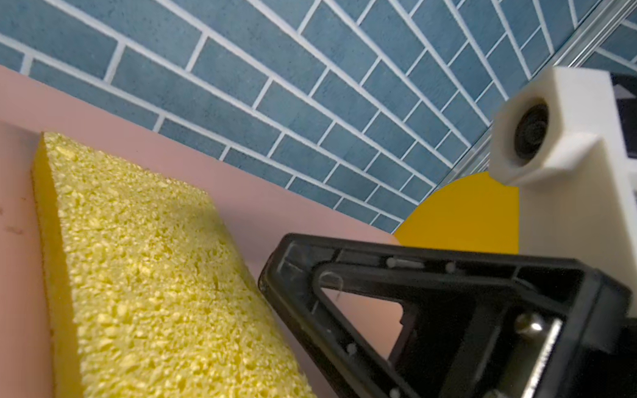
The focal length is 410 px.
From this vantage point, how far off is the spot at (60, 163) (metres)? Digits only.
0.132
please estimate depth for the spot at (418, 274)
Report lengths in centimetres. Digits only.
11.2
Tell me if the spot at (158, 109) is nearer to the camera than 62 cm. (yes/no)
Yes.
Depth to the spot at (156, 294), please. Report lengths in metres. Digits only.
0.112
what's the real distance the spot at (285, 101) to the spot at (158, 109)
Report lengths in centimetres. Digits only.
15.2
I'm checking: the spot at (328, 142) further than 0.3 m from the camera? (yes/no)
Yes.
